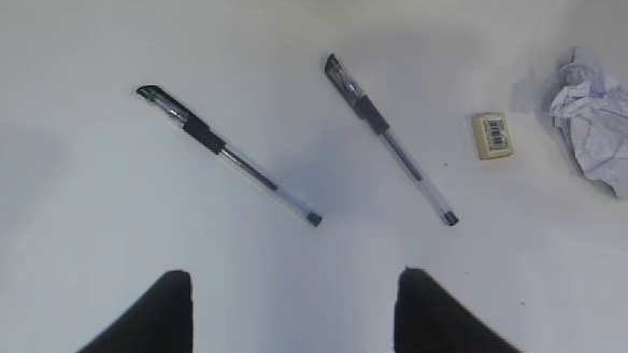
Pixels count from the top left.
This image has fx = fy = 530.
[request] Fingertips to the pens seen at (227, 153): how far? Round it. Tell me briefly.
[reply] Estimated at 0.24 metres.
